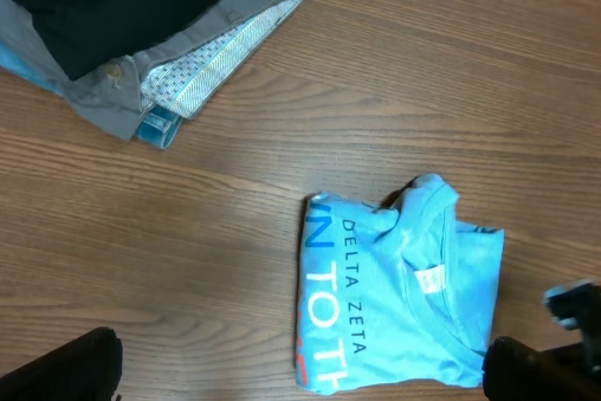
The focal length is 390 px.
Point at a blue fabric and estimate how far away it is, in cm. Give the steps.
Location: (400, 265)
Edges: (396, 382), (404, 190)
Size in pixels = √((404 − 396)² + (382 − 190)²) = 192 px
True size ≈ 21.2 cm
Distance = focal length × true size / size in pixels = 390 × 21.2 / 192 = 43.1 cm
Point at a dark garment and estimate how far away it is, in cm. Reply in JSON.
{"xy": [92, 31], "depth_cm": 28.4}
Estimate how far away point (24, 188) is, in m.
0.389
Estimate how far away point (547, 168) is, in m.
0.484
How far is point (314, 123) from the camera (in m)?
0.435
